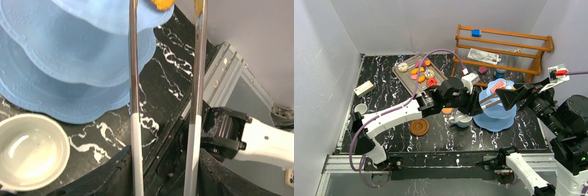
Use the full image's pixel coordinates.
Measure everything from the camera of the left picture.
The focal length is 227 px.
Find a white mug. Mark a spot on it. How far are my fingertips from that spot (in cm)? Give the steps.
Where the fingertips would meet: at (165, 152), depth ≈ 14.9 cm
White mug: at (26, 150), depth ≈ 28.6 cm
Ahead = object depth - fingertip depth = 28.6 - 14.9 = 13.7 cm
Right of the fingertips ≈ -17.8 cm
Down from the fingertips ≈ 1.5 cm
Distance = sqrt(ahead^2 + right^2 + down^2) = sqrt(13.7^2 + (-17.8)^2 + 1.5^2) = 22.5 cm
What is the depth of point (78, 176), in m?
0.37
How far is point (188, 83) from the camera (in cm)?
51.2
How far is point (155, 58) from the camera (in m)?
0.47
